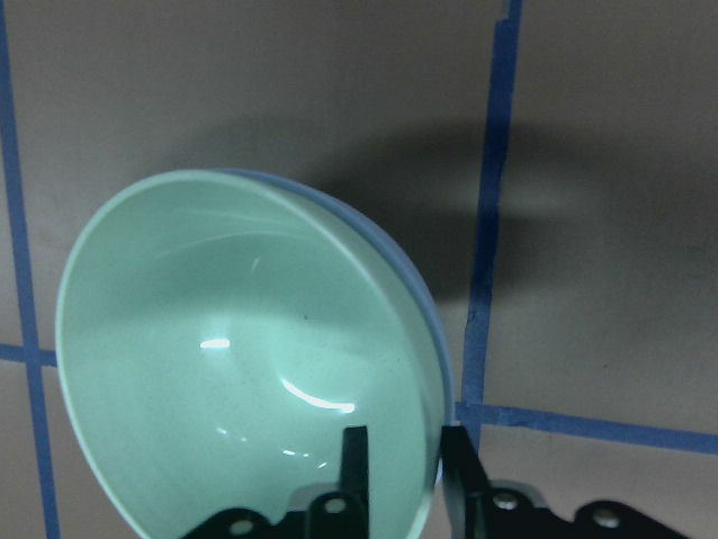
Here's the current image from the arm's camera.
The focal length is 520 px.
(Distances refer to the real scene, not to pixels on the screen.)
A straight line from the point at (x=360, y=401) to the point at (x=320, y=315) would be 4.4 centimetres long.
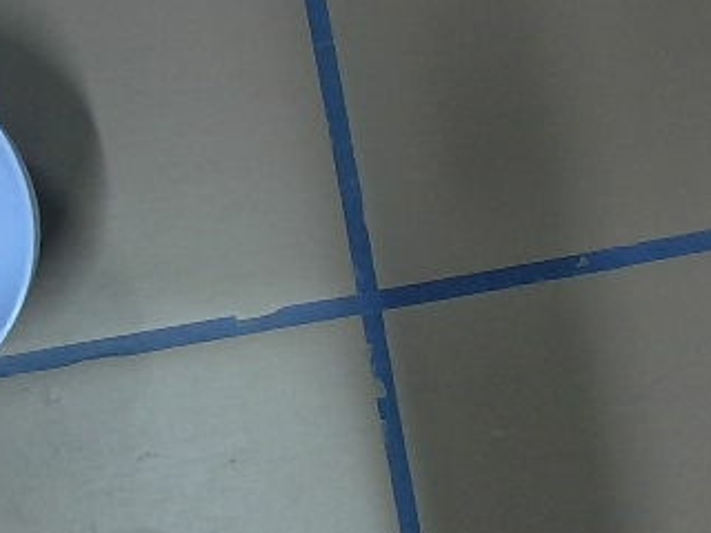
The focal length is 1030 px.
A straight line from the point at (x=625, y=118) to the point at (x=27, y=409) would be 31.3 centimetres long.
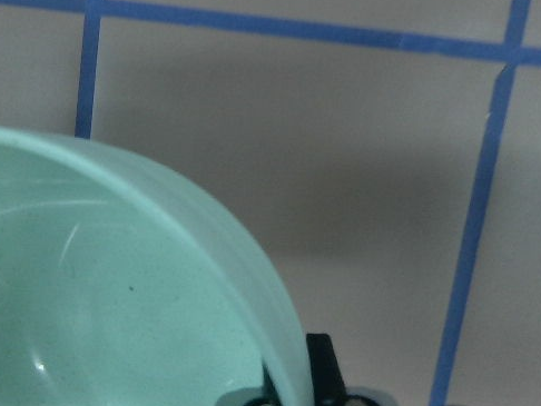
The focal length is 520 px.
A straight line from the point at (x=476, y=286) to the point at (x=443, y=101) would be 10.7 centimetres long.
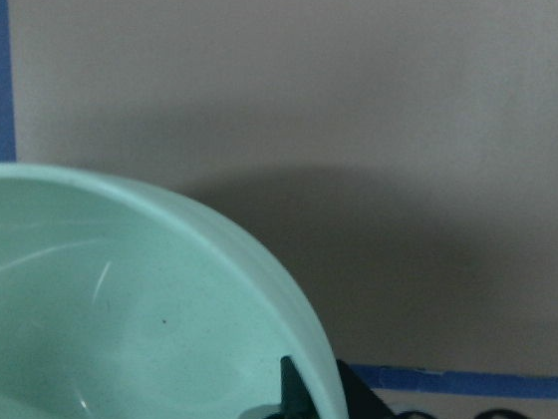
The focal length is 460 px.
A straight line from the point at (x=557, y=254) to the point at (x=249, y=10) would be 14.4 centimetres long.
